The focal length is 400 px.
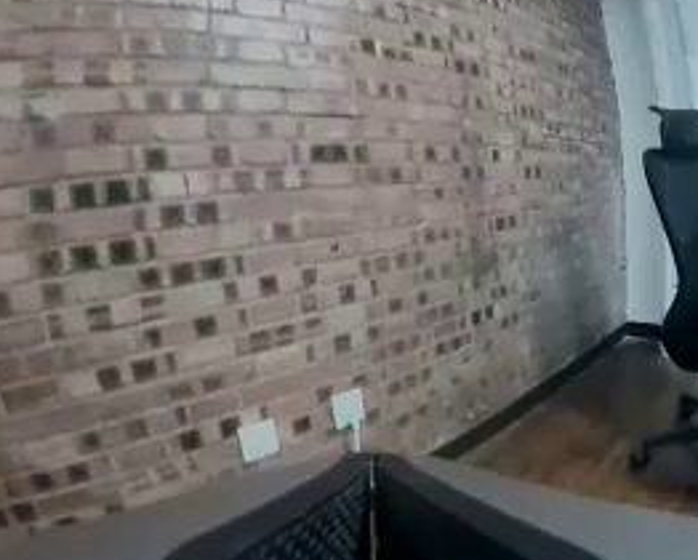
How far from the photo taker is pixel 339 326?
3.383ft

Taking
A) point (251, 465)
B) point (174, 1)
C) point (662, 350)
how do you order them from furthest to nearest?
point (662, 350) > point (251, 465) > point (174, 1)

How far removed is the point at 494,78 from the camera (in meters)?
1.30

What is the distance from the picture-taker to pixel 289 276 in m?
0.94

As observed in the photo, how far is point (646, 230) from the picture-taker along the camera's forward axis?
197.3 centimetres

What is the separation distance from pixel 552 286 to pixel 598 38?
1.48 metres

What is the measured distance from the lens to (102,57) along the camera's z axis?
66.4cm

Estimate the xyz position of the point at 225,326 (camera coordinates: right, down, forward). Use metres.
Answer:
(-0.272, 0.104, 0.868)

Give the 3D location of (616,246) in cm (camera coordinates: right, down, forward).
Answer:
(150.6, -17.3, 199.5)

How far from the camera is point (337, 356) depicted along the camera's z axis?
1.03 m

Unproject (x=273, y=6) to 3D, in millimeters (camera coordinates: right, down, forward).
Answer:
(-189, -655, 841)

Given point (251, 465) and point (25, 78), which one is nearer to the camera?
point (25, 78)

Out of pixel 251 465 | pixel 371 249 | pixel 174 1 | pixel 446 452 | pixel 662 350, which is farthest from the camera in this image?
pixel 662 350

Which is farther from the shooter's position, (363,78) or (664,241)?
(664,241)

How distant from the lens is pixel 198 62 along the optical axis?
769mm

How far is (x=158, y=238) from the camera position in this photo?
2.536 ft

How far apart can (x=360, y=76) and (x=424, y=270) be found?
1.911 feet

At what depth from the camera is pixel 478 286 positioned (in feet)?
4.33

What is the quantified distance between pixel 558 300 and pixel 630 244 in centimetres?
89.6

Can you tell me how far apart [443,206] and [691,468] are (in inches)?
46.81

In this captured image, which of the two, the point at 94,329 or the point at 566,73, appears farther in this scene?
the point at 566,73

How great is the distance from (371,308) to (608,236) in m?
1.60

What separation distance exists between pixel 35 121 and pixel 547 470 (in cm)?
165.1
